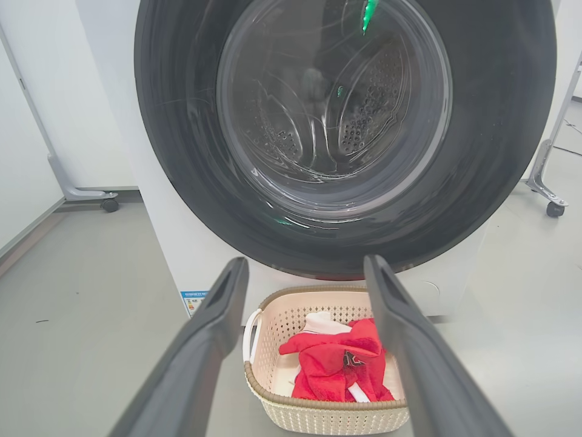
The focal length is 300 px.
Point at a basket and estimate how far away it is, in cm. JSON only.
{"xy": [308, 416], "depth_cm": 38.9}
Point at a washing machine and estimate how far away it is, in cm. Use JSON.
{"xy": [330, 120], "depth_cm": 45.1}
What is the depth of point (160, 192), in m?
0.45
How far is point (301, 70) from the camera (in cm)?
40.9
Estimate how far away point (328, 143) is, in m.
0.47
